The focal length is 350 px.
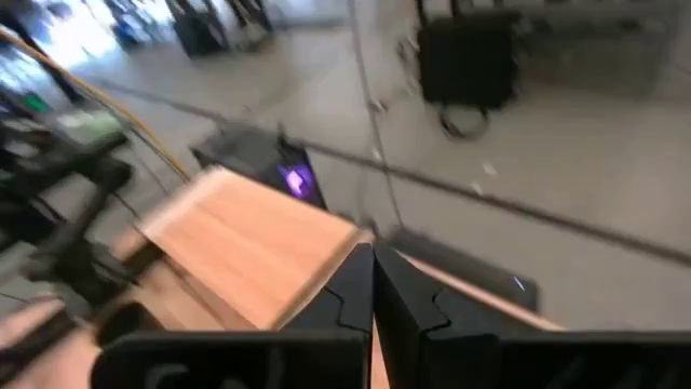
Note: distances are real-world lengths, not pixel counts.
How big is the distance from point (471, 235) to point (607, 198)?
684 millimetres

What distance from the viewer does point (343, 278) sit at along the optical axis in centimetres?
8.1

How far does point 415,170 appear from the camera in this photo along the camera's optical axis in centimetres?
208.1

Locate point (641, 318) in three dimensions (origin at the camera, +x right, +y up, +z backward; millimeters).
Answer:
(1101, -447, -1288)

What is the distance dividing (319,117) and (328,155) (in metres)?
0.438

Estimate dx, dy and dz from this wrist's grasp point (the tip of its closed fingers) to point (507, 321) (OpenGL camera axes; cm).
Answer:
(22.8, -16.2, -40.0)

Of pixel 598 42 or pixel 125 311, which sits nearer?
pixel 125 311

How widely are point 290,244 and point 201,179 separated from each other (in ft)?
0.949

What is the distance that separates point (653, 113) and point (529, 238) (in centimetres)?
124.2

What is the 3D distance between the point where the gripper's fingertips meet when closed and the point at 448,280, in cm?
50.9

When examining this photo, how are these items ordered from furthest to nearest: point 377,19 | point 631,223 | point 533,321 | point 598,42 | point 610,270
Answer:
1. point 377,19
2. point 598,42
3. point 631,223
4. point 610,270
5. point 533,321

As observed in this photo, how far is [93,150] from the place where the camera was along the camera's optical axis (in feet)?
2.576

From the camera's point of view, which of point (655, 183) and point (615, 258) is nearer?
point (615, 258)

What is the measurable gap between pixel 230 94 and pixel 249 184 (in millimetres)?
2875

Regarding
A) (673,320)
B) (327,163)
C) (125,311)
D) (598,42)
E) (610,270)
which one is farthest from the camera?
(598,42)

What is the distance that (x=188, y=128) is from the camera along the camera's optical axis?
2.849 m

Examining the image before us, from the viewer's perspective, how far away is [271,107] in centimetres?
291.4

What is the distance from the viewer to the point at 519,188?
183.1 centimetres

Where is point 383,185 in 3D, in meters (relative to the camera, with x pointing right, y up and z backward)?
(0.230, 0.068, -2.040)

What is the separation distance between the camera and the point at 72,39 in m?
3.387

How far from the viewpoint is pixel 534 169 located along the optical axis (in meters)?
1.912

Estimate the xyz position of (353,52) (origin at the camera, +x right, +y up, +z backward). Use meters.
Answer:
(0.091, 1.355, -3.292)

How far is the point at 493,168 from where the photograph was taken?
6.477 feet

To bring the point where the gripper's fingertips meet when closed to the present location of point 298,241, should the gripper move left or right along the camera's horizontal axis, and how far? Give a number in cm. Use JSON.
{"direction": "left", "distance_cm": 7.8}

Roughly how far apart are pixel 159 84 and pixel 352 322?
4354 millimetres

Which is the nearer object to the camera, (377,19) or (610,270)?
(610,270)

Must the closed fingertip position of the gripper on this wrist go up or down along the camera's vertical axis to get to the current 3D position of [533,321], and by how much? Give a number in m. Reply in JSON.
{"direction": "down", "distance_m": 0.162}
